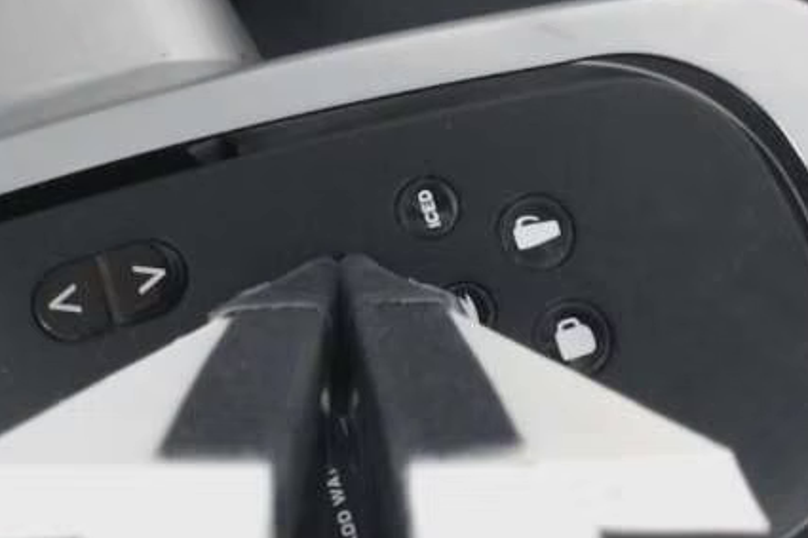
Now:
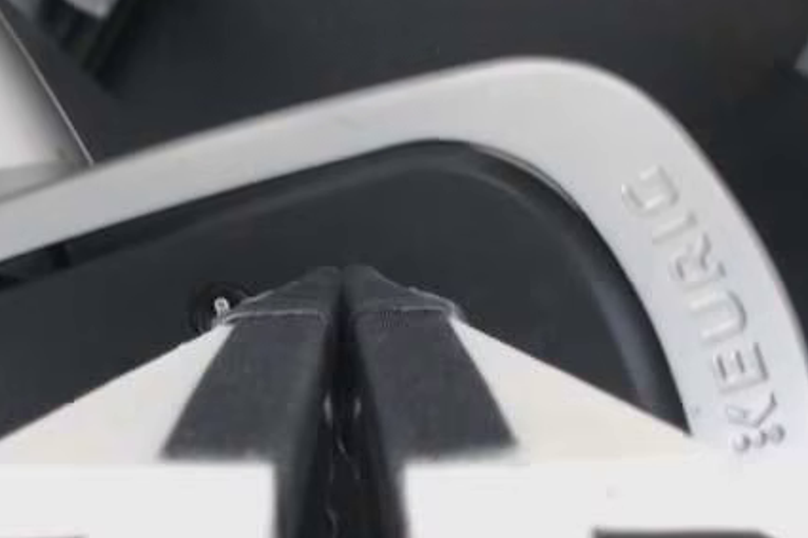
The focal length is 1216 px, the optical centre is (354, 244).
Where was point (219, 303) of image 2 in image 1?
[420, 196]
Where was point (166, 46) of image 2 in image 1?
[261, 15]
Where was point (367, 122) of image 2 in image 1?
[574, 32]
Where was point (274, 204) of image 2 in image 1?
[479, 104]
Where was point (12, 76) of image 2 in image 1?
out of view
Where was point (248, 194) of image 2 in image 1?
[452, 93]
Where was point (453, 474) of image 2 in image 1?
on the gripper
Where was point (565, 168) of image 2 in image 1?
[768, 94]
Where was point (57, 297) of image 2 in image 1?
[258, 178]
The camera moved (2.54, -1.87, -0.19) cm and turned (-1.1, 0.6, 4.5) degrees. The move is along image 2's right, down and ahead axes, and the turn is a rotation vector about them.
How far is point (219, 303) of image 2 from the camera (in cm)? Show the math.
Same point in image 1: (420, 196)
Lens distortion: small
Without the rotation = (420, 196) rotated by (1.1, -0.6, -4.5) degrees = (402, 168)
Shift in x = 402 - 219 = 183 px
Pixels from centre = 402 - 354 = 48 px
Depth = (focal length · move right - pixels from centre · move ahead) / shift = (1216 · 2.54 - 48 · (-0.19)) / 183 = (3088.64 - (-9.12)) / 183 = 3097.76 / 183 = 16.9 cm
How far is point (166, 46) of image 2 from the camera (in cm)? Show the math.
Same point in image 1: (261, 15)
Lens distortion: small
Without the rotation = (261, 15) rotated by (1.1, -0.6, -4.5) degrees = (229, -1)
Shift in x = 229 - 166 = 63 px
Pixels from centre = 229 - 354 = -125 px
Depth = (focal length · move right - pixels from centre · move ahead) / shift = (1216 · 2.54 - (-125) · (-0.19)) / 63 = (3088.64 - 23.75) / 63 = 3064.89 / 63 = 48.6 cm
